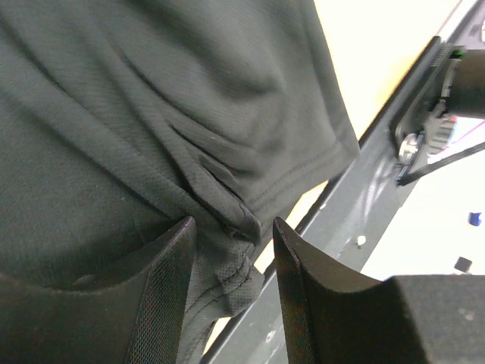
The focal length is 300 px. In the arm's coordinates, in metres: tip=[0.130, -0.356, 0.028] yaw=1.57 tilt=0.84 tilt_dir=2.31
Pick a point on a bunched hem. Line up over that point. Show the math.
Bunched hem: at (227, 250)
Going straight down, the gripper lands at: (224, 218)
Error right in the image ≈ 0.000 m
Error up in the image ≈ -0.018 m
Image right, in the arm's axes = (cos(yaw), sin(yaw)) = (cos(1.57), sin(1.57)) = (0.001, 1.000)
Image up, in the arm's axes = (-sin(yaw), cos(yaw)) = (-1.000, 0.001)
Move = error right × image right + error up × image up = 0.000 × (0.001, 1.000) + (-0.018) × (-1.000, 0.001) = (0.018, 0.000) m
Goal = tip + move = (0.130, -0.356) + (0.018, 0.000) = (0.148, -0.356) m
Length of the move = √(0.018² + 0.000²) = 0.018 m
Lined up before moving (within 0.02 m)? 0.018 < 0.02, so yes
